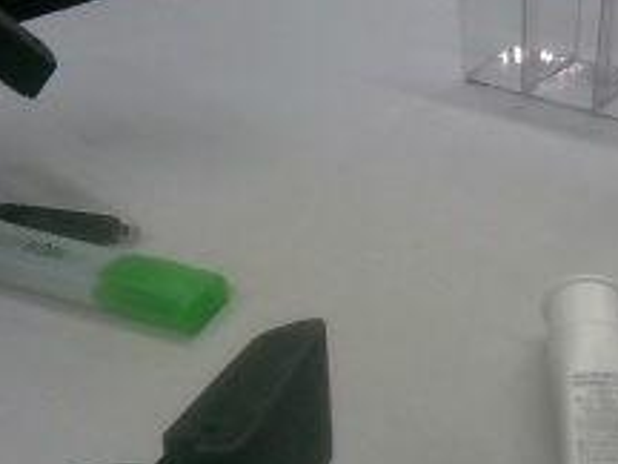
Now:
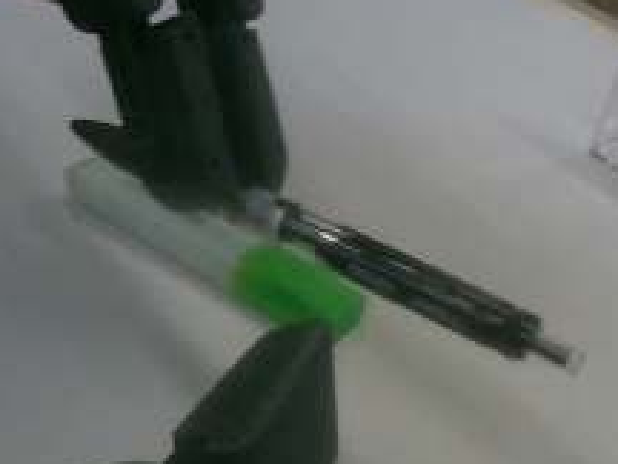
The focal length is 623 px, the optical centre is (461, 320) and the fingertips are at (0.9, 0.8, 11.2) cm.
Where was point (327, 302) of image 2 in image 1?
[182, 290]
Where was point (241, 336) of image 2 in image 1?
[114, 343]
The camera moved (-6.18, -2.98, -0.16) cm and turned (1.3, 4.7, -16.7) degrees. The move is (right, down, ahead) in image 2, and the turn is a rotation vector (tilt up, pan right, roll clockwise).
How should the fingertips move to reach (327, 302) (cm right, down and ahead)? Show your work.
Match in image 1: (182, 290)
Lens distortion: small
Corrected for the turn = (182, 290) rotated by (-1.3, -4.7, 16.7) degrees = (139, 214)
Shift in x = 139 - 327 = -188 px
Pixels from centre = 139 - 461 = -322 px
Depth = (focal length × move right - pixels from centre × move ahead) / shift = (623 × (-6.18) - (-322) × (-0.16)) / (-188) = (-3850.14 - 51.52) / (-188) = -3901.66 / (-188) = 20.8 cm
Right of the camera = (x - centre x) × depth / focal length = (327 - 461) × 20.8 / 623 = -4.5 cm
Down from the camera = (y - centre y) × depth / focal length = (302 - 320) × 20.8 / 623 = -0.6 cm
Offset = (right, down, depth) - fingertips = (-4.5, -0.6, 20.8) - (0.9, 0.8, 11.2) = (-5.4, -1.4, 9.6) cm
Between the fingers? no
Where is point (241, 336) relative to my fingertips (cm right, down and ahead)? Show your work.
Match in image 1: (114, 343)
Lens distortion: small
Corrected for the turn = (114, 343) rotated by (-1.3, -4.7, 16.7) degrees = (51, 245)
Shift in x = 51 - 241 = -190 px
Pixels from centre = 51 - 461 = -410 px
Depth = (focal length × move right - pixels from centre × move ahead) / shift = (623 × (-6.18) - (-410) × (-0.16)) / (-190) = (-3850.14 - 65.6) / (-190) = -3915.74 / (-190) = 20.6 cm
Right of the camera = (x - centre x) × depth / focal length = (241 - 461) × 20.6 / 623 = -7.3 cm
Down from the camera = (y - centre y) × depth / focal length = (336 - 320) × 20.6 / 623 = 0.5 cm
Offset = (right, down, depth) - fingertips = (-7.3, 0.5, 20.6) - (0.9, 0.8, 11.2) = (-8.2, -0.3, 9.4) cm
Between the fingers? no
